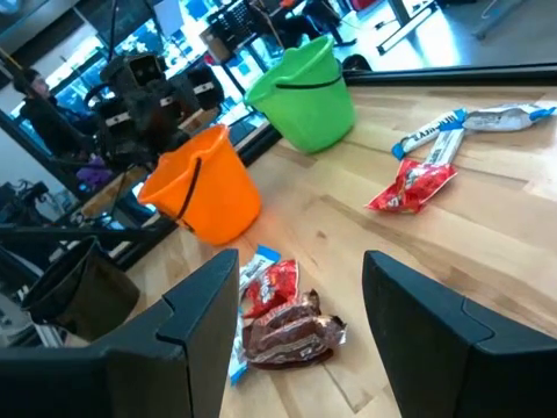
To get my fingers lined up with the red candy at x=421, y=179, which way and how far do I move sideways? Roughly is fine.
14 cm right

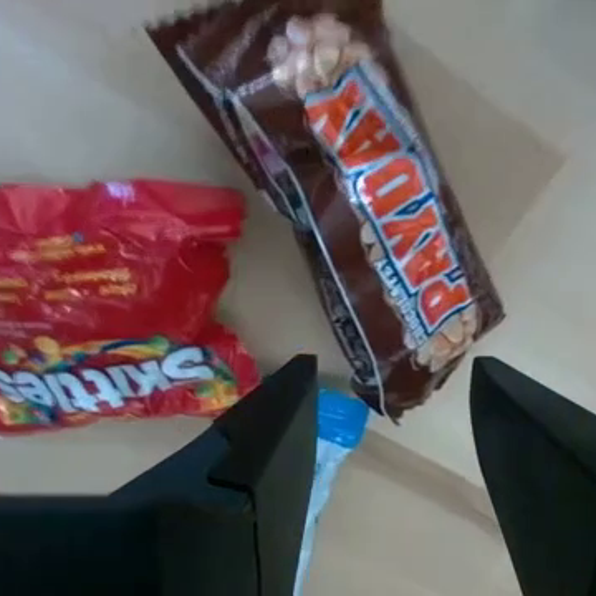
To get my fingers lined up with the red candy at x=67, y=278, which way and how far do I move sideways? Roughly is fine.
7 cm left

